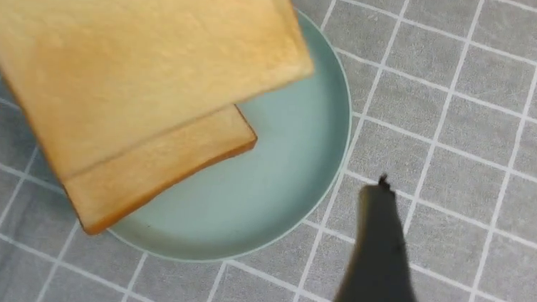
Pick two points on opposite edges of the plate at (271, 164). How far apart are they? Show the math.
Physical size ≈ 15.9 cm
Edges: (177, 260), (343, 71)
Size in pixels = √((343 − 177)² + (260 − 71)²) = 252 px
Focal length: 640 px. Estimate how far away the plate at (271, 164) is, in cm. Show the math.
Distance = focal length × physical size / size in pixels = 640 × 15.9 / 252 = 40.4 cm
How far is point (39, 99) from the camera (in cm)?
25.6
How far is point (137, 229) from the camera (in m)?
0.405
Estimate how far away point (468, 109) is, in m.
0.430
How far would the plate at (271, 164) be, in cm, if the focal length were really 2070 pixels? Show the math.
Distance = focal length × physical size / size in pixels = 2070 × 15.9 / 252 = 130.6 cm
